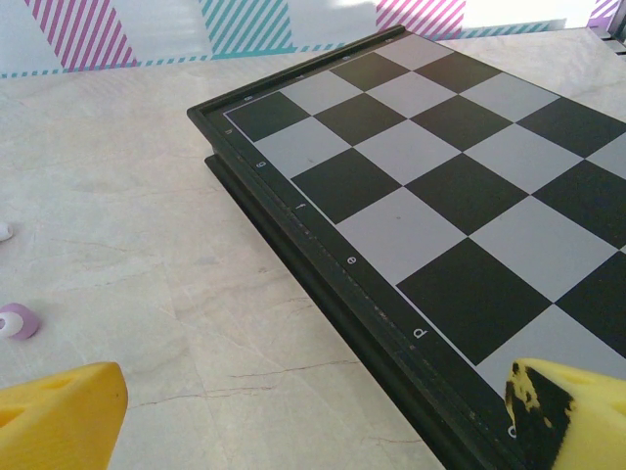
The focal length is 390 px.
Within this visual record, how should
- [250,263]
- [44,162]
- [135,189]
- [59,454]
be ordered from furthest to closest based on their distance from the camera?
[44,162]
[135,189]
[250,263]
[59,454]

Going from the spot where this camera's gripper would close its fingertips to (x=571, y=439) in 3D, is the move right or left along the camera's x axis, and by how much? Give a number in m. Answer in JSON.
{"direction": "right", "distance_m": 0.047}

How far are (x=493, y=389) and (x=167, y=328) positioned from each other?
0.149 meters

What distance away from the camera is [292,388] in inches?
6.66

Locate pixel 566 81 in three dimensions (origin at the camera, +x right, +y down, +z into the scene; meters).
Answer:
(0.207, -0.124, 0.305)

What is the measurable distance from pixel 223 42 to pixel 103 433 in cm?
41.5

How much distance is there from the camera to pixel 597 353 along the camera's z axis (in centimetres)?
12.6

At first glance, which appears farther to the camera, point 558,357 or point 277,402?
point 277,402

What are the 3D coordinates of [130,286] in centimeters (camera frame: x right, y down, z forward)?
(-9.9, 2.8, 21.3)

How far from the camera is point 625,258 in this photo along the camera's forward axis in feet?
0.484

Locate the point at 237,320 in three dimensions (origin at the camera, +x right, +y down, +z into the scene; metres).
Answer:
(-0.036, 0.042, 0.193)

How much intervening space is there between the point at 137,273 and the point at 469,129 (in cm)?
20.2

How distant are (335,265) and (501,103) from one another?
147mm

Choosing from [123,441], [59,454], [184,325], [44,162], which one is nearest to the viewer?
[59,454]

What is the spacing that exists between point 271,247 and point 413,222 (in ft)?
0.282

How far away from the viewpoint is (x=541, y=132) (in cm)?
20.0

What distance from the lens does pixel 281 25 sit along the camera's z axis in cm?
39.7

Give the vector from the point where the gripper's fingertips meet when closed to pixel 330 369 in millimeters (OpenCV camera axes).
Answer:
(8, 25, 80)

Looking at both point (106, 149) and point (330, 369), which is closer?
point (330, 369)

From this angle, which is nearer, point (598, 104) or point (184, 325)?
point (184, 325)

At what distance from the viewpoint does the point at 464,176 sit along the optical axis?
0.185m

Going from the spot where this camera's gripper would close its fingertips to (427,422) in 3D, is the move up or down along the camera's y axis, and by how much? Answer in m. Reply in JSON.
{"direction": "down", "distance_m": 0.038}

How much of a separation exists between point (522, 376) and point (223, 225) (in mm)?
185

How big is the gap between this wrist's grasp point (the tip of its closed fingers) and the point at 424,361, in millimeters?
55

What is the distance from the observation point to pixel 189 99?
1.117 ft

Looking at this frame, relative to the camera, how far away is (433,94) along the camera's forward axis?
0.233 meters

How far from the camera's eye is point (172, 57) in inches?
16.64
